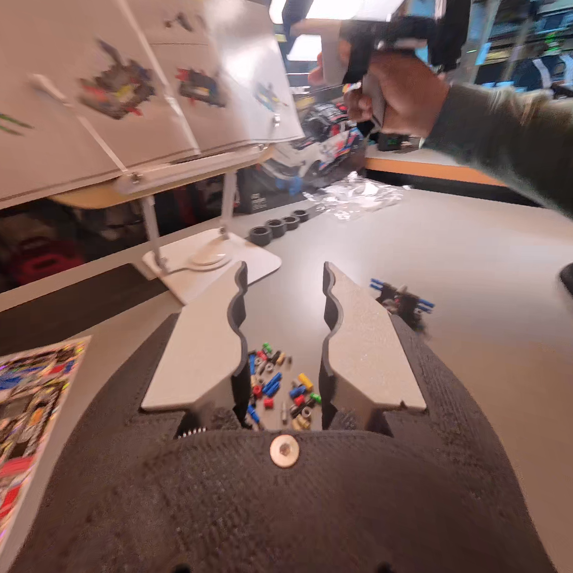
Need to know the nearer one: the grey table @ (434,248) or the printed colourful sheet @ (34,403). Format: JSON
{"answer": "printed colourful sheet"}
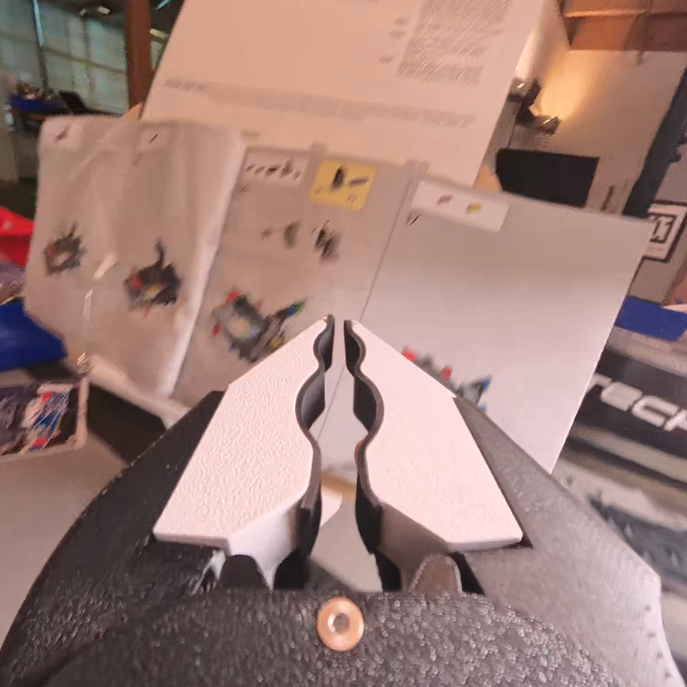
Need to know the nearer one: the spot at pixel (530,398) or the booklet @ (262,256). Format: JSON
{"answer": "spot at pixel (530,398)"}
